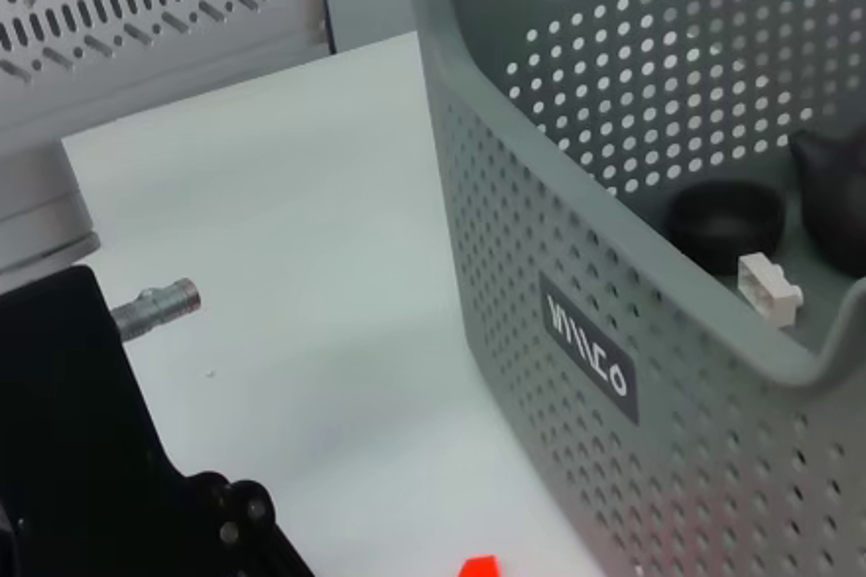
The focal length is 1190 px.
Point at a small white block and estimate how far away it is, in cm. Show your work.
Pixel: (768, 288)
Edges: (740, 257), (796, 320)
Apparent size = sqrt((796 - 740)^2 + (320 - 257)^2) = 84 px
Real size ≈ 3.4 cm
Depth = focal length * real size / apparent size = 1190 * 3.4 / 84 = 48.2 cm
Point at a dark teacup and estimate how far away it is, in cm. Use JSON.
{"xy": [719, 217], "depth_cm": 51.5}
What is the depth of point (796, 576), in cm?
26.6
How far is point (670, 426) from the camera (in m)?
0.297
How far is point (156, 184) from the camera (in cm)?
68.5
